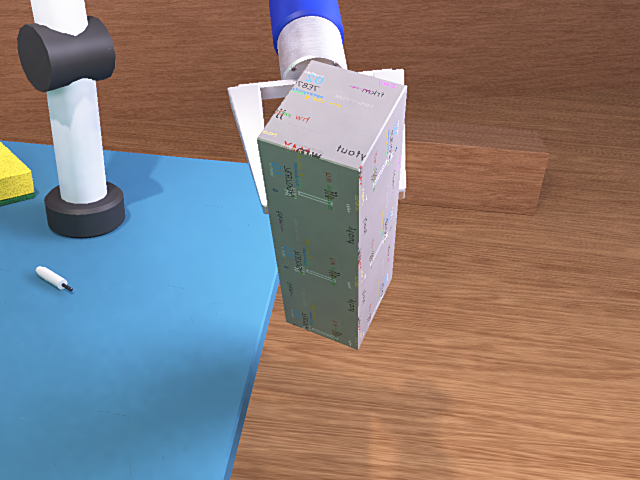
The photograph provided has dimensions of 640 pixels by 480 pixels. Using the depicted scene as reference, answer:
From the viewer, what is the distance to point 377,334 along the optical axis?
1943mm

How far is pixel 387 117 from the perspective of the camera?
1.296 ft

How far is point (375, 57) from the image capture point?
3.50m

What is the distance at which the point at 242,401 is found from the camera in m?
0.55

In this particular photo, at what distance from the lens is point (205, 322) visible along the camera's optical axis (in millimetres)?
630

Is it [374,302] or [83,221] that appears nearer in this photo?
[374,302]

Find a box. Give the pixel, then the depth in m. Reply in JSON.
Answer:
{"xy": [334, 197], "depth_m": 0.401}

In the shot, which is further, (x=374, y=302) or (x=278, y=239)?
(x=374, y=302)

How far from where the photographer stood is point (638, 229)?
8.515 ft

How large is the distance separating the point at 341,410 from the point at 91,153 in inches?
44.08

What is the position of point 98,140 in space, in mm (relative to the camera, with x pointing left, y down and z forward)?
(231, -104, 721)

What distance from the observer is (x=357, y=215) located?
405 millimetres

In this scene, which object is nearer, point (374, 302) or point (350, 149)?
point (350, 149)

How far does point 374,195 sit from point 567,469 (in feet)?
4.47

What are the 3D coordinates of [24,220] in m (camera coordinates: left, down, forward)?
(0.328, -0.022, 0.769)

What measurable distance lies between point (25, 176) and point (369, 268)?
19.56 inches

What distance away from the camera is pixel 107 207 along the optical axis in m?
0.74

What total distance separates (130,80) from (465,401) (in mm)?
2160
